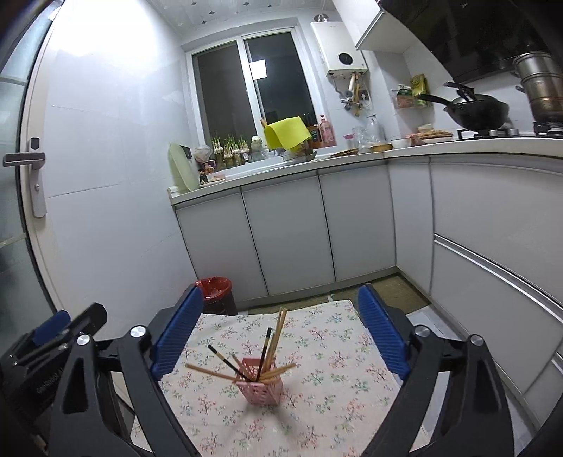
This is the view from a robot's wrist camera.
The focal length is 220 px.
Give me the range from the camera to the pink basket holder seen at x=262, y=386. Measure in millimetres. I'd say 322 millimetres.
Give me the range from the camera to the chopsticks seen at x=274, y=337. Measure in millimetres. I'd say 372 millimetres.
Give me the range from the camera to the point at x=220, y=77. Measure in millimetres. I'd say 1507 millimetres.
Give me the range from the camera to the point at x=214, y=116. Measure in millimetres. I'd say 1592 millimetres.
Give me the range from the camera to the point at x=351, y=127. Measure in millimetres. I'd say 1477 millimetres.
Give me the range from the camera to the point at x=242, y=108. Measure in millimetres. I'd say 1573 millimetres.
